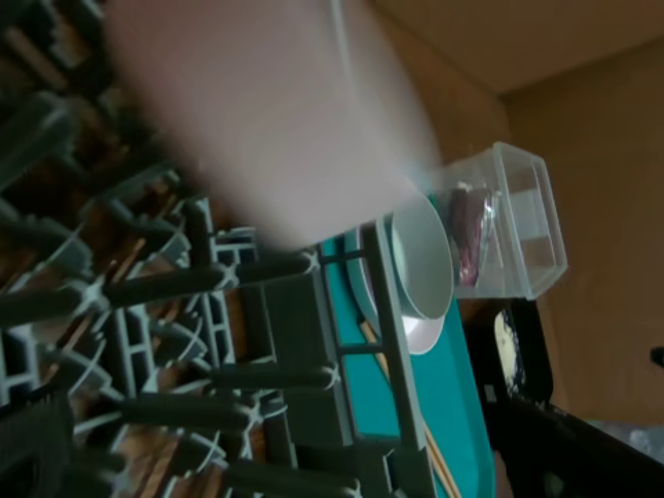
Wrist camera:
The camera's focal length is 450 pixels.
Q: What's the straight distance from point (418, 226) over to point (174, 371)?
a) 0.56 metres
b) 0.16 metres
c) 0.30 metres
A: c) 0.30 metres
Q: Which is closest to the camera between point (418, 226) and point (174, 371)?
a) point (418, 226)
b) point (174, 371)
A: b) point (174, 371)
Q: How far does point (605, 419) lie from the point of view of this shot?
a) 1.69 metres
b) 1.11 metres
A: b) 1.11 metres
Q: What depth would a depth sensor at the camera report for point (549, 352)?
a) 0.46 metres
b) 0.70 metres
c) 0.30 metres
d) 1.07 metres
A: d) 1.07 metres
